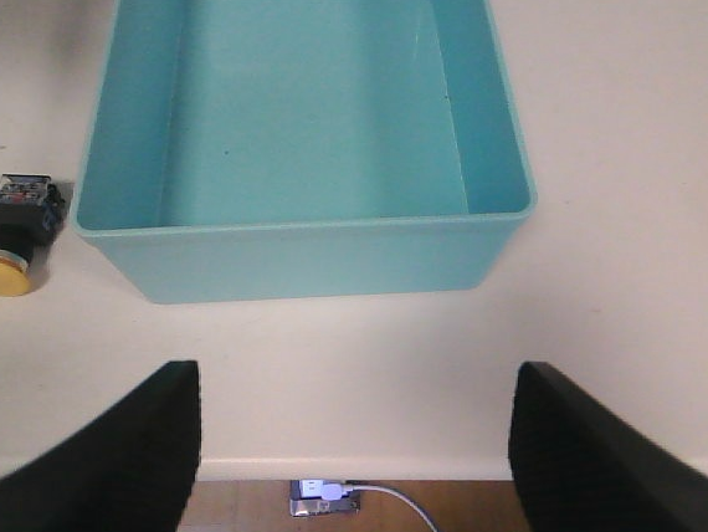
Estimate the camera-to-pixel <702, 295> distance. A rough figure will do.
Its depth is about 40cm.
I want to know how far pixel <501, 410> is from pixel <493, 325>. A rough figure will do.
That's roughly 6cm.
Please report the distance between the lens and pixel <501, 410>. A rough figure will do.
37cm, roughly.
